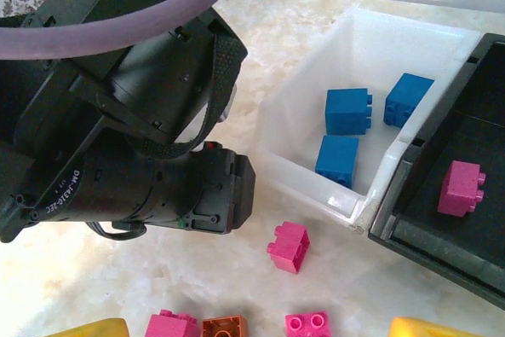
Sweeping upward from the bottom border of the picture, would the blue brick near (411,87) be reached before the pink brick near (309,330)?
No.
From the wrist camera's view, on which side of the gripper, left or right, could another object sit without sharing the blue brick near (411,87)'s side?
Left.
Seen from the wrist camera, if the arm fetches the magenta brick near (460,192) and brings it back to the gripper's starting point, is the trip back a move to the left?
Yes.
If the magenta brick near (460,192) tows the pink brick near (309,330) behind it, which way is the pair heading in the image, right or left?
Right.
